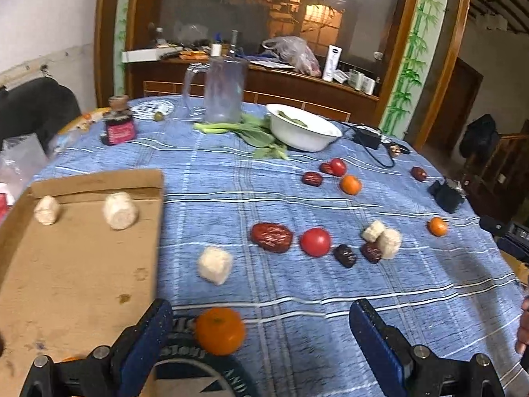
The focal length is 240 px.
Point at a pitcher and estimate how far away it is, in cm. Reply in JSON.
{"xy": [223, 91], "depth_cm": 39.1}
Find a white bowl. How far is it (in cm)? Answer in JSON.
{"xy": [304, 132], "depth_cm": 37.8}
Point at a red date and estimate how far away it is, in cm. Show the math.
Location: (271, 237)
Edges: (250, 232), (292, 241)
Span in pixels = sqrt((292 - 250)**2 + (241 - 232)**2) = 43 px
Physical span ~ 4.3 cm
Distance = focal length * physical span / span in pixels = 240 * 4.3 / 43 = 24.0 cm
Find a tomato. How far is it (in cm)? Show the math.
Location: (316, 242)
Edges: (301, 248), (331, 236)
Span in pixels = sqrt((331 - 301)**2 + (248 - 236)**2) = 32 px
Physical span ~ 3.3 cm
Distance = focal length * physical span / span in pixels = 240 * 3.3 / 32 = 24.8 cm
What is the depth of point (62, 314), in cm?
14.7
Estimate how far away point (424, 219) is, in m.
0.351
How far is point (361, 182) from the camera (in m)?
0.374
